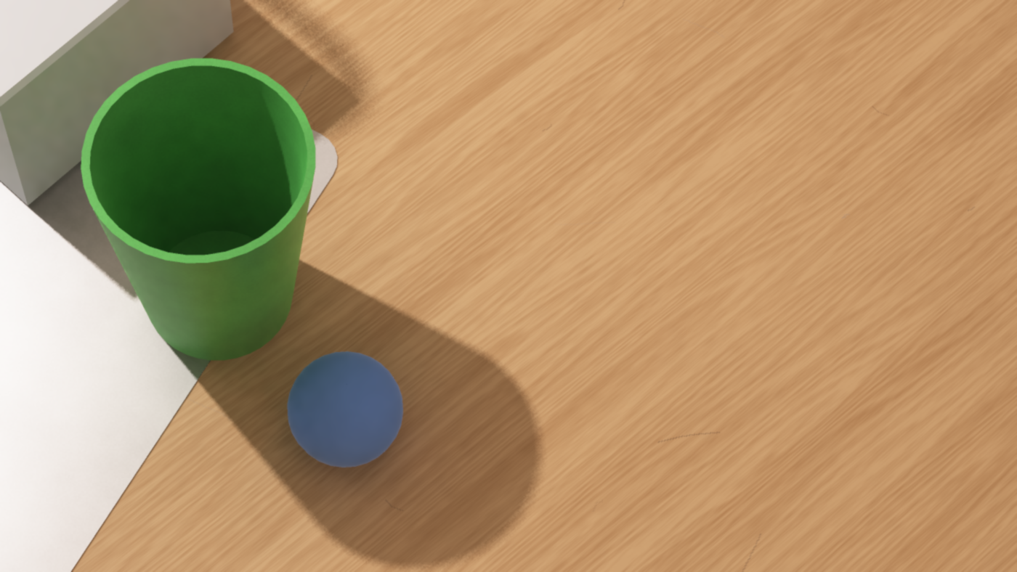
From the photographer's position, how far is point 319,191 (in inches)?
37.84

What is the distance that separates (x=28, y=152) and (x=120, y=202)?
6.0 cm

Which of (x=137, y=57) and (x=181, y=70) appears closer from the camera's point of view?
(x=181, y=70)

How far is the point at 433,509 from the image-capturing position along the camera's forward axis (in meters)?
0.905

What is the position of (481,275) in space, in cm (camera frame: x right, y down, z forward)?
(-1.1, -0.4, 94.9)

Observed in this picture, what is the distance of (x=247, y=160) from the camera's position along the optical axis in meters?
0.903

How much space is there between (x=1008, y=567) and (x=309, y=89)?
0.333 m

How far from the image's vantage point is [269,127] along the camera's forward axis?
0.876m

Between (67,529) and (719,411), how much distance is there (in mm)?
249

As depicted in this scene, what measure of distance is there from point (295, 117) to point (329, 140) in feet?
0.392

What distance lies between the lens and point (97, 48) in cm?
91.0

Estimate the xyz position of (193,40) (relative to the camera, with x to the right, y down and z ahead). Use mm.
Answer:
(-125, -98, 966)

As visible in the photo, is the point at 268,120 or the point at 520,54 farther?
the point at 520,54

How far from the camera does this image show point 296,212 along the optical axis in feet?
2.738

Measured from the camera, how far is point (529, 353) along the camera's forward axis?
935mm

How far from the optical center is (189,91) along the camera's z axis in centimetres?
87.0

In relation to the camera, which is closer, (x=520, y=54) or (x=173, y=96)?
(x=173, y=96)
